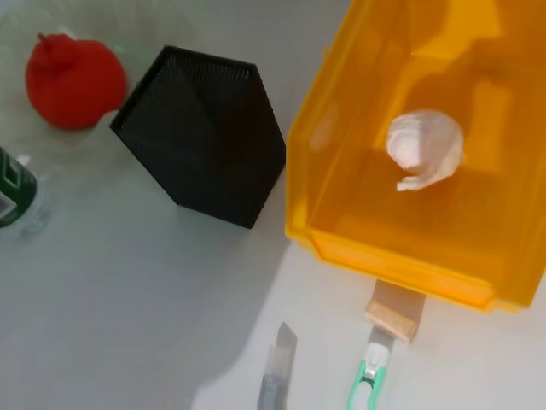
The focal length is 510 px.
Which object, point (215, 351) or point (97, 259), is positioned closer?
point (215, 351)

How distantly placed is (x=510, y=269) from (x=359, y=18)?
18.3 centimetres

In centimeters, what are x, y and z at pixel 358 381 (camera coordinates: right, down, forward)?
(4.8, 10.6, 31.4)

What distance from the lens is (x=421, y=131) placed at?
1.115ft

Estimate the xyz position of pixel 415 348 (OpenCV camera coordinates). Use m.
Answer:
(0.085, 0.089, 0.325)

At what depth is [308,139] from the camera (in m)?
0.282

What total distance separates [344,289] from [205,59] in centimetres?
18.0

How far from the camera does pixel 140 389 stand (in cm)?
34.9

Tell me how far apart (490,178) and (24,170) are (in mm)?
351

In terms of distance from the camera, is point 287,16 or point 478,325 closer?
point 478,325

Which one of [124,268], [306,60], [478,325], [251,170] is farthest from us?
[306,60]

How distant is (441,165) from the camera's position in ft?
1.097

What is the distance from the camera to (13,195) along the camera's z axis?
0.392 m

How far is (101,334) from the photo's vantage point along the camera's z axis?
375 mm

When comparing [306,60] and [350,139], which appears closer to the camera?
[350,139]

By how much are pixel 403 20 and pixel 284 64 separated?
117 mm

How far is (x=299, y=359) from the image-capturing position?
13.26 inches

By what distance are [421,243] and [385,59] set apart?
13.4 centimetres

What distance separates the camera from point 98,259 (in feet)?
1.337

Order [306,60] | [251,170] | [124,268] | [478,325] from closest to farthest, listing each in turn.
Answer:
[478,325] → [251,170] → [124,268] → [306,60]

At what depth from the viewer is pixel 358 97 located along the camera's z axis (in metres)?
0.341

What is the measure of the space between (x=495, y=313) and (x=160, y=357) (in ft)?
0.727

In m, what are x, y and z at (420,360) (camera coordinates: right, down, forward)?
(0.087, 0.095, 0.321)
